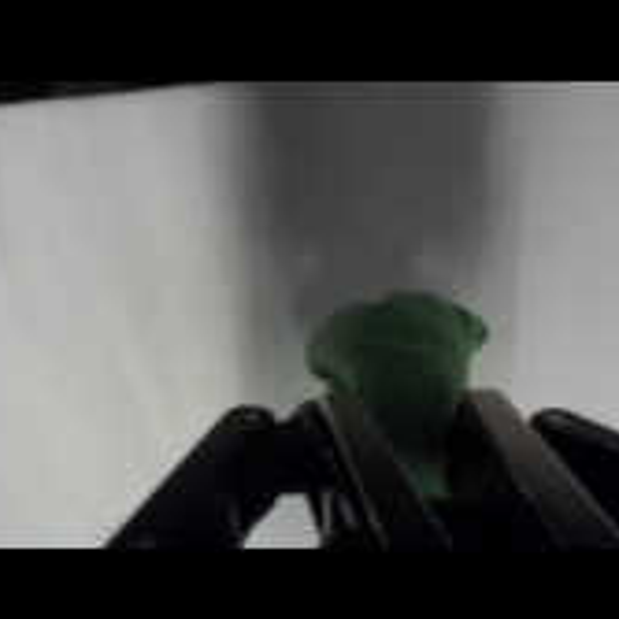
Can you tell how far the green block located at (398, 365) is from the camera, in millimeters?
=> 129 millimeters
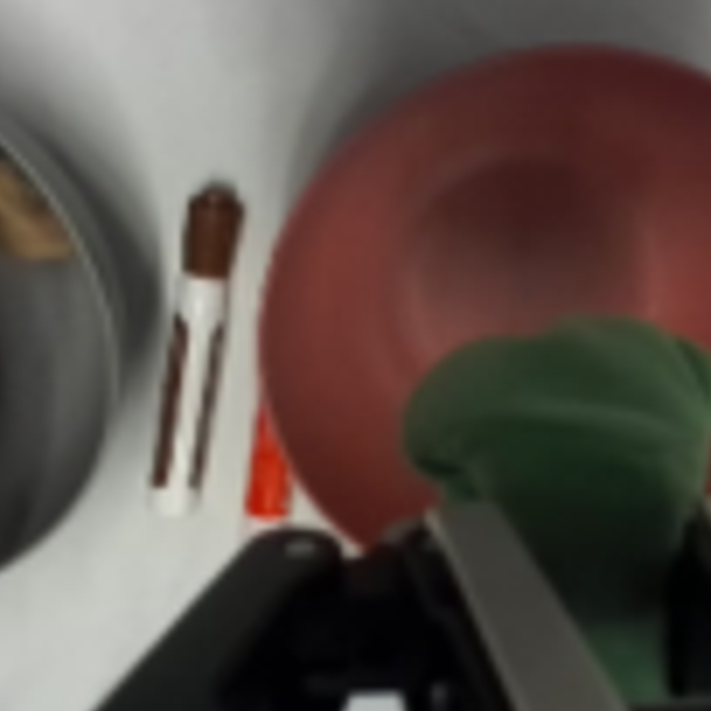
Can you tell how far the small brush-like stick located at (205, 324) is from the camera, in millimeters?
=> 292 millimeters
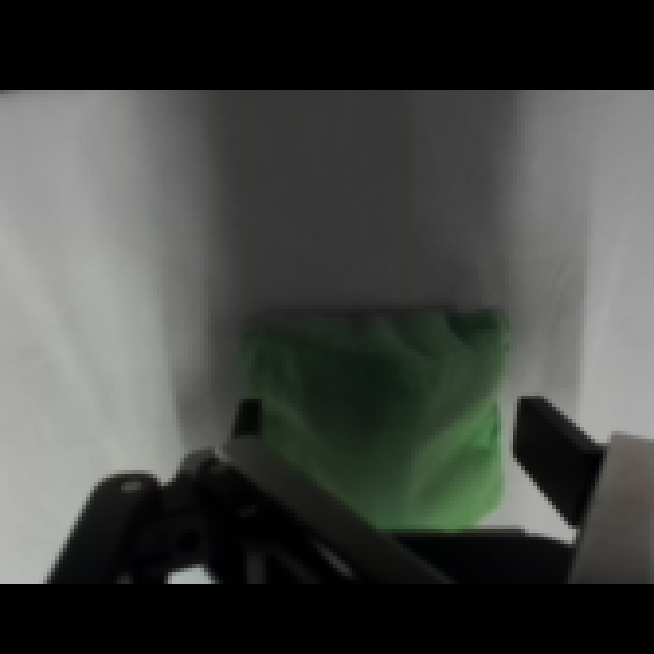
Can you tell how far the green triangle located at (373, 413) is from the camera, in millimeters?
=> 138 millimeters
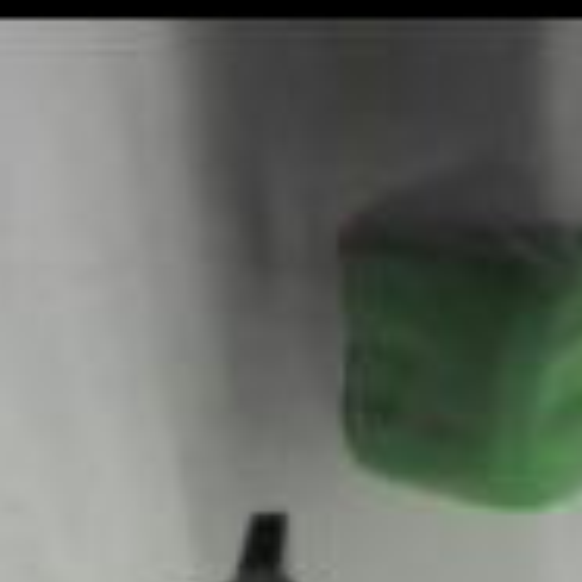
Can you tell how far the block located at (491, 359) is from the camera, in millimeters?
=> 210 millimeters
